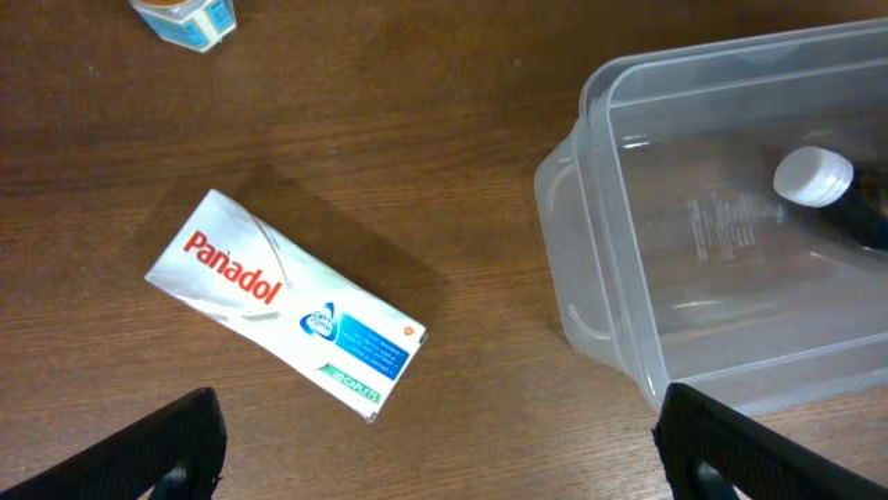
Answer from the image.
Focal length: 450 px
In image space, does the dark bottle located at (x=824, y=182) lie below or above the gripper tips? Above
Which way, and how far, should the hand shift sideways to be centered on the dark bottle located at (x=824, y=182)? 0.205 m to the right
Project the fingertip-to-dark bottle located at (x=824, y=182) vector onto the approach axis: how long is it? Roughly 0.162 m
